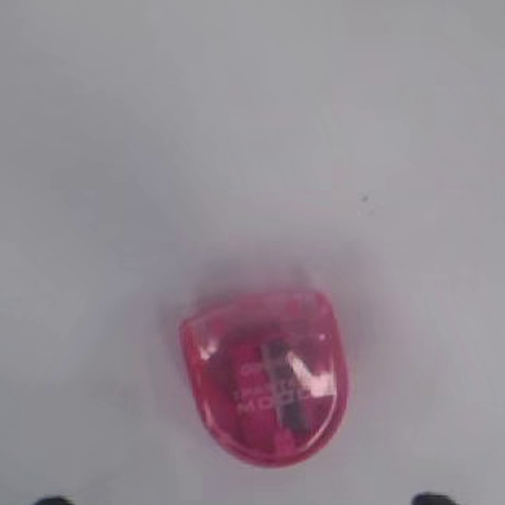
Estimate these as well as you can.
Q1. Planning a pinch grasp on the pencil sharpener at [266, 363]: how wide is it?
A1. 3.6 centimeters, roughly.

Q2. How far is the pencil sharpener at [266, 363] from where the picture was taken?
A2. Roughly 18.3 centimeters.

